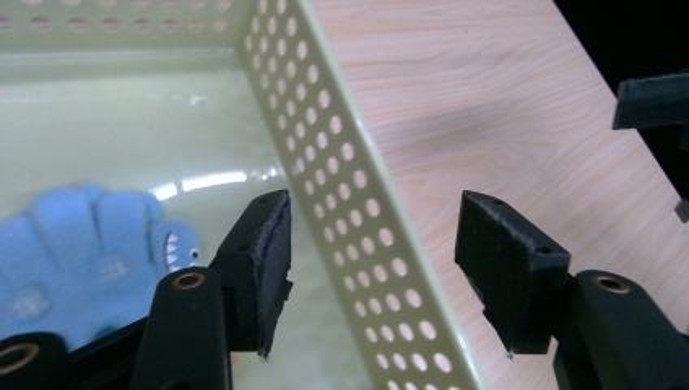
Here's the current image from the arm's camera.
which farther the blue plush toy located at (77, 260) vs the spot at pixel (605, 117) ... the spot at pixel (605, 117)
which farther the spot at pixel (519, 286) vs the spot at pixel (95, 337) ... the spot at pixel (95, 337)
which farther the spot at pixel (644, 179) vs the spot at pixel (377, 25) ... the spot at pixel (644, 179)
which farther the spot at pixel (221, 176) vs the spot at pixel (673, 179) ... the spot at pixel (673, 179)
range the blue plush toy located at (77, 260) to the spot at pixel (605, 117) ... 22.8 inches
